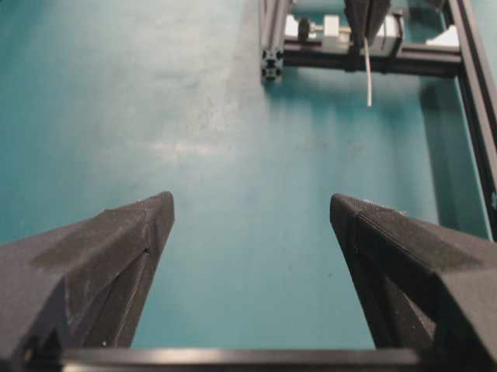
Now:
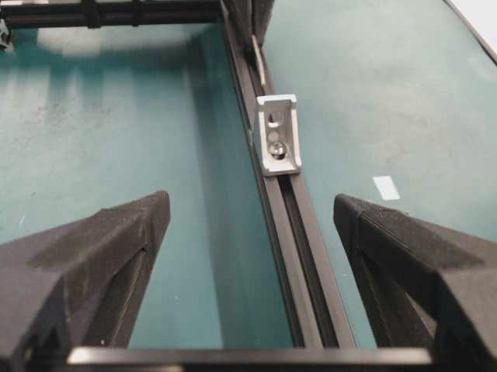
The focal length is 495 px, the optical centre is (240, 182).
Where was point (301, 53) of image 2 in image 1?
out of view
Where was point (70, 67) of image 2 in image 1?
[325, 100]
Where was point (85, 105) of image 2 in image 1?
[341, 138]
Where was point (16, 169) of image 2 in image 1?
[292, 185]
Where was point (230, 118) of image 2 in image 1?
[460, 168]
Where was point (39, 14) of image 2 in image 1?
[310, 56]
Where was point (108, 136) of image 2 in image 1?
[360, 168]
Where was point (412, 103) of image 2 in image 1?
out of view
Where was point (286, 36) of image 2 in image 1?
out of view
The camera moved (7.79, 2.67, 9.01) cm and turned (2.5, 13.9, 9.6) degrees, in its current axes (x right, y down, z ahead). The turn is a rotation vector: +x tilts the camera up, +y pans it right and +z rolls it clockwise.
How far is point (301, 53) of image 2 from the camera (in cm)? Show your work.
Match in image 1: out of view, so can't triangulate
Depth by eye ≈ 37.4 cm
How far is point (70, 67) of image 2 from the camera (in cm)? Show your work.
Match in image 1: (325, 100)
Lens distortion: small
Corrected for the turn = (325, 100) rotated by (-2.5, -13.9, -9.6) degrees = (192, 120)
Parallax in x = 192 - 70 = 122 px
Pixels from centre = 192 - 240 = -48 px
Depth = (focal length * move right - pixels from centre * move ahead) / parallax = (495 * 7.79 - (-48) * 9.01) / 122 = (3856.05 - (-432.48)) / 122 = 4288.53 / 122 = 35.2 cm
